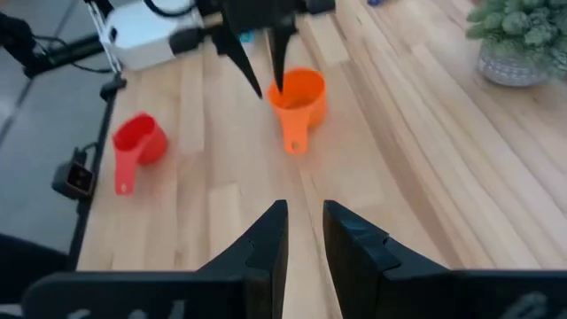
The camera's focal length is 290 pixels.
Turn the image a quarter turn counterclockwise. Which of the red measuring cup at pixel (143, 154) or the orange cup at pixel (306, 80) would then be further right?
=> The red measuring cup
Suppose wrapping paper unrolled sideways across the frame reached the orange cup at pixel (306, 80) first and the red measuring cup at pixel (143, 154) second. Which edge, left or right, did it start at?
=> Right
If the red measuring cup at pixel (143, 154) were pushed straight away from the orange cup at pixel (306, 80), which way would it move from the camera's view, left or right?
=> Left
